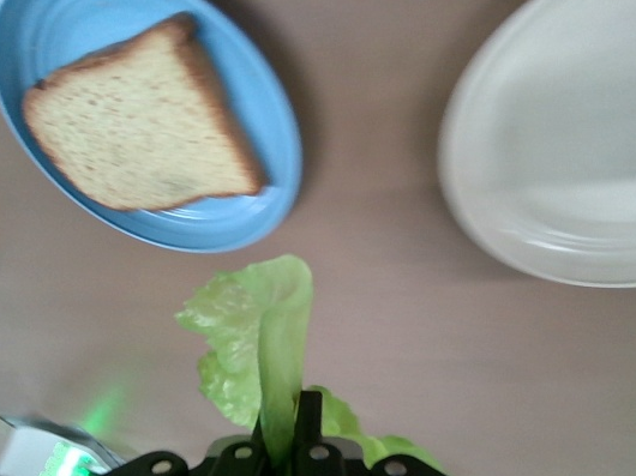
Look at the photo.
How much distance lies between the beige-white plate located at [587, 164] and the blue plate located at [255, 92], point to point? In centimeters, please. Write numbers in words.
twenty centimetres
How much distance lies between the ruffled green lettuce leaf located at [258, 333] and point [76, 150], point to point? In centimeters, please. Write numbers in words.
twenty-six centimetres
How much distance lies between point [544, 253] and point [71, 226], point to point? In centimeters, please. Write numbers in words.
forty-one centimetres
